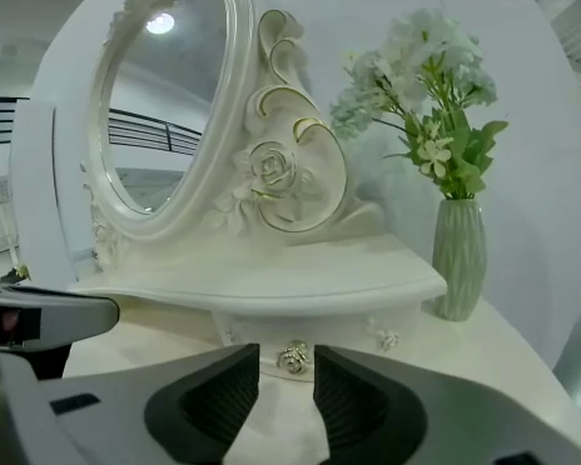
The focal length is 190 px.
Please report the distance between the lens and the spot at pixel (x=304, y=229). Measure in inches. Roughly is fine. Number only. 9
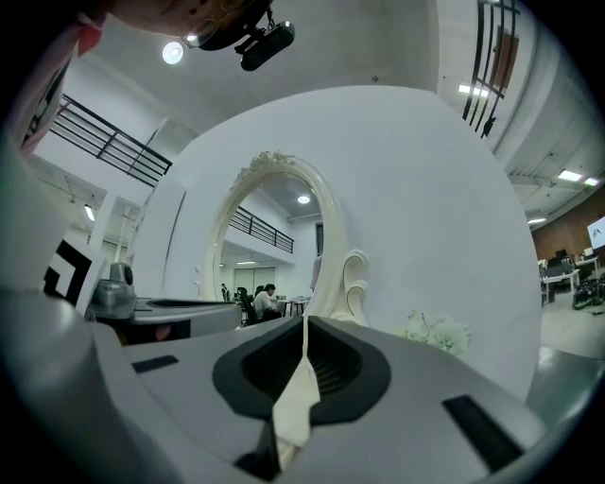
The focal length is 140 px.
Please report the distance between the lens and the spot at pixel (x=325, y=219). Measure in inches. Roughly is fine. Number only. 13
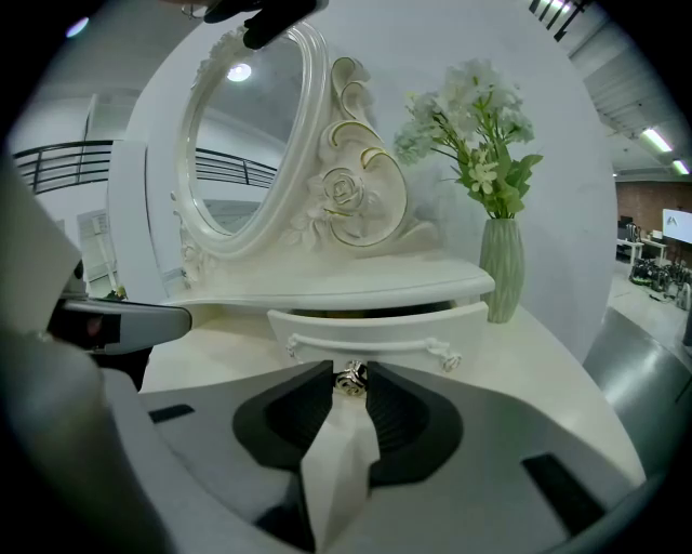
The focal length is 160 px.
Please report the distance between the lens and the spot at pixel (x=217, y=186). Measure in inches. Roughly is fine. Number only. 109
